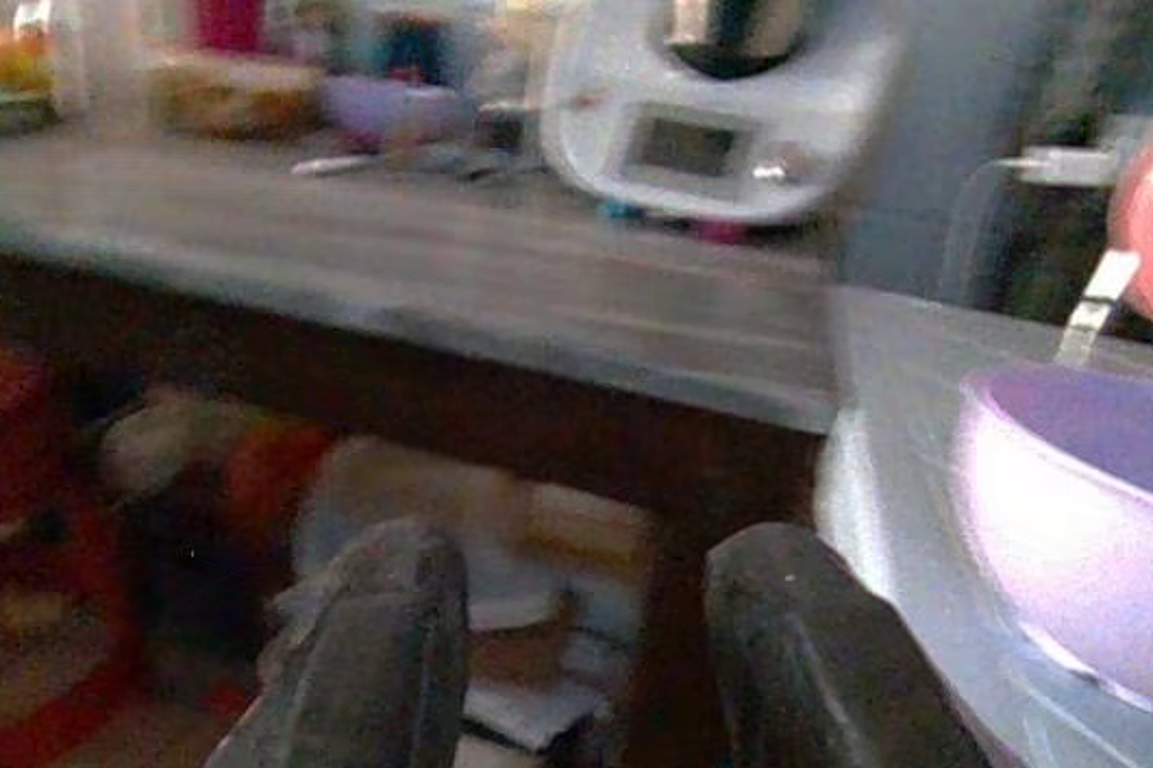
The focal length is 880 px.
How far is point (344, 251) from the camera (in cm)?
53.9
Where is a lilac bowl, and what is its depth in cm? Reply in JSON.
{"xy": [373, 109], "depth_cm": 91.0}
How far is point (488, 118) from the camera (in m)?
0.952
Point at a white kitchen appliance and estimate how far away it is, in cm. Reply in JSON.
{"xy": [753, 142], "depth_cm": 75.7}
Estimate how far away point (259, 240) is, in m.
0.534
